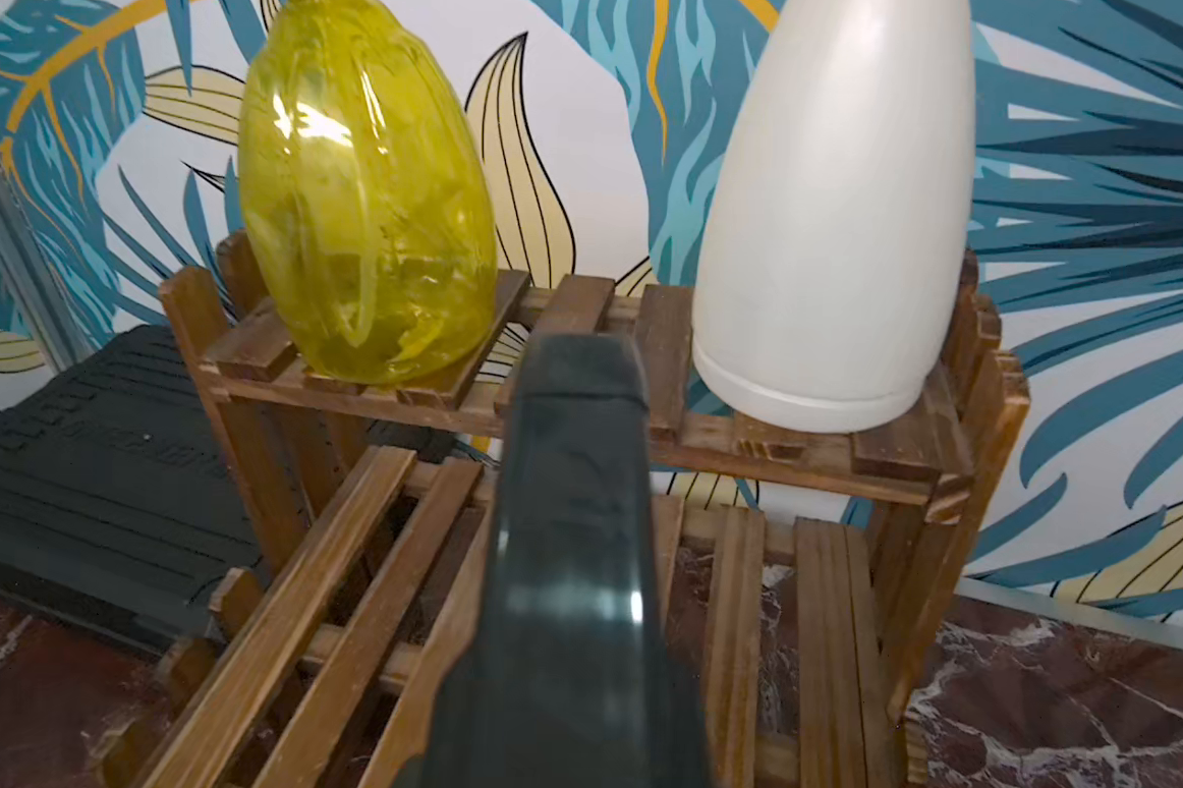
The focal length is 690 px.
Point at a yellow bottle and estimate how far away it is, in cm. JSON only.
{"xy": [369, 217], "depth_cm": 22.5}
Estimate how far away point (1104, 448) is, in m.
0.460
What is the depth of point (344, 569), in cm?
35.2
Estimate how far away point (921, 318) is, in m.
0.208
